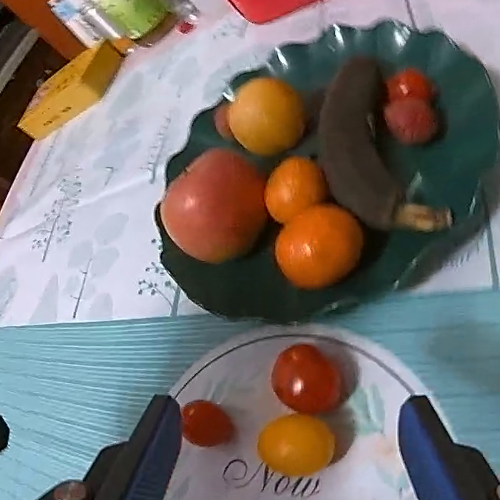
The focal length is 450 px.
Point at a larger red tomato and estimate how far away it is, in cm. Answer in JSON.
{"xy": [307, 378], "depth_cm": 20.9}
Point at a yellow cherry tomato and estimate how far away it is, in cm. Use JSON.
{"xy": [296, 443], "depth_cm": 19.6}
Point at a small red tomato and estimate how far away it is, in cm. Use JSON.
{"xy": [207, 422], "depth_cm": 23.1}
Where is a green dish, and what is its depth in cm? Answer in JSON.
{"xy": [466, 177], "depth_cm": 21.6}
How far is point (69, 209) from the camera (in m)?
0.459
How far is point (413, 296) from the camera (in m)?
0.226
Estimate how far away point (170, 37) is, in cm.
54.1
